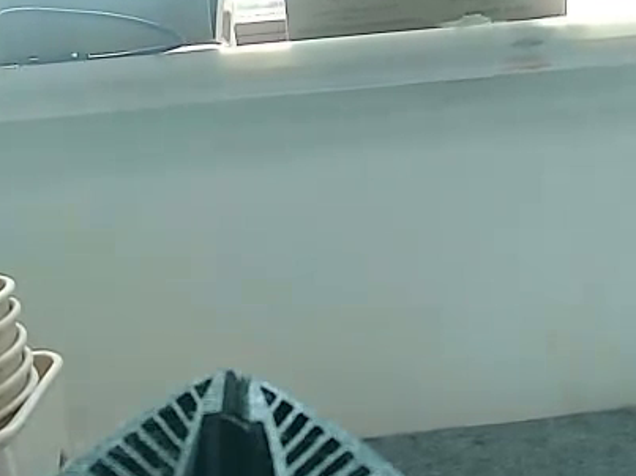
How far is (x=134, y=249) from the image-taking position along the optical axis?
0.47 meters

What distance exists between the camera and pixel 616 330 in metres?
0.51

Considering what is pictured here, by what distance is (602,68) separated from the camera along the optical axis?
0.47 meters

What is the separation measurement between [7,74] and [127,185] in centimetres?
9.7

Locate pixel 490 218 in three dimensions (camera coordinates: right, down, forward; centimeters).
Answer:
(11.6, -1.3, 48.8)

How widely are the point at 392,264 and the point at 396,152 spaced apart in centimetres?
7.6

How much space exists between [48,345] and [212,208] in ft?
0.49

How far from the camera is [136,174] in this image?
46.0 cm

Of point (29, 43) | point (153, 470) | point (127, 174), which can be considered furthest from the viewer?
point (127, 174)

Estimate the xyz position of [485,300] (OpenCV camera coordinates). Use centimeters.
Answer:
(11.6, 4.3, 50.0)

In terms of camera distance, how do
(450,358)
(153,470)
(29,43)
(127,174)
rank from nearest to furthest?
1. (153,470)
2. (29,43)
3. (127,174)
4. (450,358)

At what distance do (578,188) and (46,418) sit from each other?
38.7cm

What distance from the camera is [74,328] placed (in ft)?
1.57

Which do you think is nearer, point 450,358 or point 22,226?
point 22,226

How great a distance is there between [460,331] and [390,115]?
0.16m

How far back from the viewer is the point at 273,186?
0.47 m

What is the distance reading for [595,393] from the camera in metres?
0.52

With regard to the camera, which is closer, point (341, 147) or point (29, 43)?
point (29, 43)

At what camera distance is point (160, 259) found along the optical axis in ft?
1.55

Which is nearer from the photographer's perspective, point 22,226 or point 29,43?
point 29,43

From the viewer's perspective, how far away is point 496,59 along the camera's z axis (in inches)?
17.35

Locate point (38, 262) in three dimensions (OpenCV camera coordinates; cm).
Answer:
(-18.6, 1.6, 46.6)

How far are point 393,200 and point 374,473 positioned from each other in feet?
1.27
